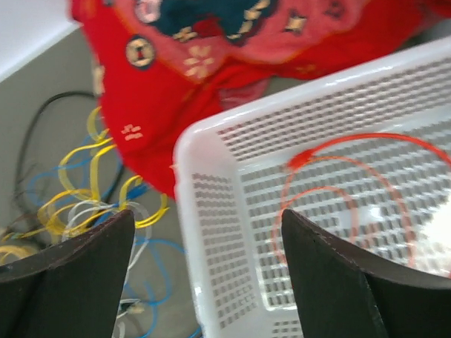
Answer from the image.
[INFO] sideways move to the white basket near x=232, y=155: Right: 26 mm
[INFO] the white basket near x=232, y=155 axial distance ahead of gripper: 175 mm
